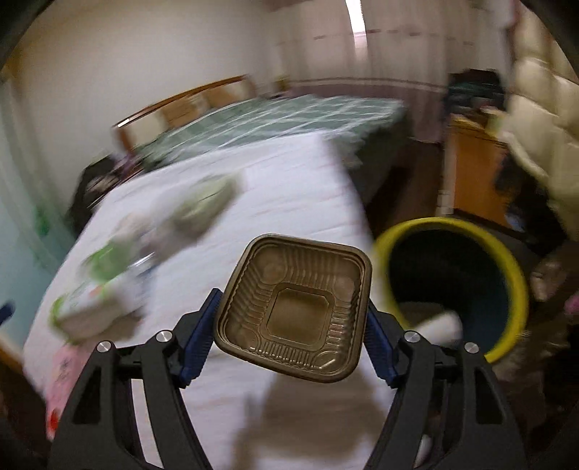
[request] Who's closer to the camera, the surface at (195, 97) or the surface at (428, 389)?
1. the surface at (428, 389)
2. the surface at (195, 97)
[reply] 1.
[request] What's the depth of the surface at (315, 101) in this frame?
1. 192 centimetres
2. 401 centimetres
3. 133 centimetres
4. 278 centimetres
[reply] 1.
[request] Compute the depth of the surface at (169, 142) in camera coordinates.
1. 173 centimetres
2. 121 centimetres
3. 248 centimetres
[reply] 1.
